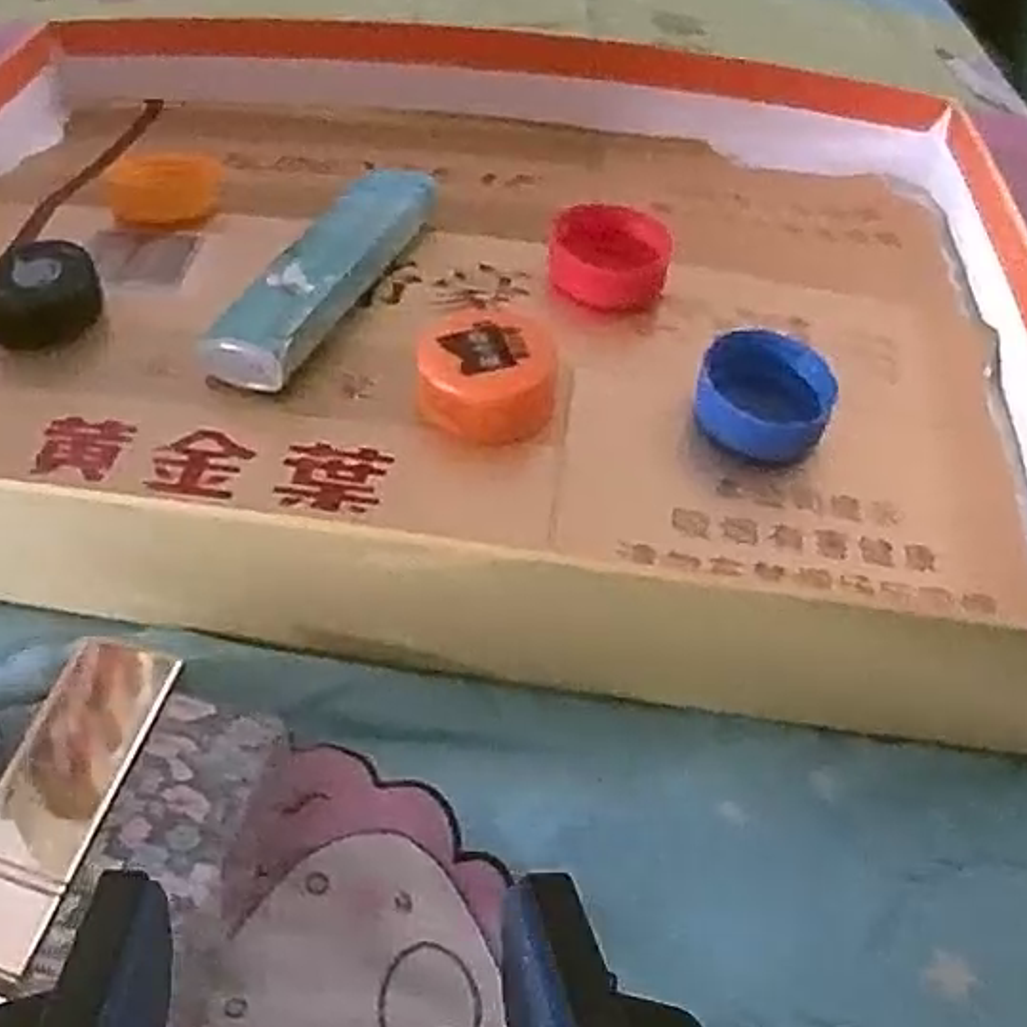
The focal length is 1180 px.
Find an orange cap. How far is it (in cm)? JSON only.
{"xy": [486, 364], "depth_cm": 23.8}
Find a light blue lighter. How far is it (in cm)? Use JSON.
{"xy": [319, 279], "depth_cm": 25.9}
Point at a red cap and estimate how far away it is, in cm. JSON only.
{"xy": [604, 254], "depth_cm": 27.9}
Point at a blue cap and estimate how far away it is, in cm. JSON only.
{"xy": [763, 391], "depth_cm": 24.2}
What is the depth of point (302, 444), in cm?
24.3
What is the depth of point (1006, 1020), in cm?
15.3
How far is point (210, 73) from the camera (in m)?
0.358
